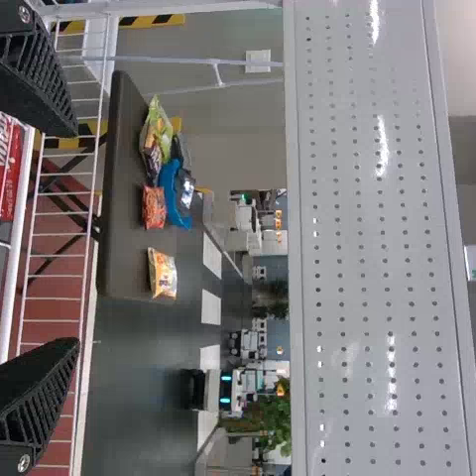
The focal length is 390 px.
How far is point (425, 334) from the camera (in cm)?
41.3
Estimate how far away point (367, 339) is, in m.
0.419
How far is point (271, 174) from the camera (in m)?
2.194
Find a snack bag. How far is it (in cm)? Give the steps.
Position in the image: (163, 272)
Edge pixels: (161, 253), (164, 295)
Size in the image = sqrt((164 - 161)^2 + (295 - 253)^2) = 42 px
Physical size ≈ 16.4 cm
Depth = focal length * physical size / size in the image = 390 * 16.4 / 42 = 152.3 cm
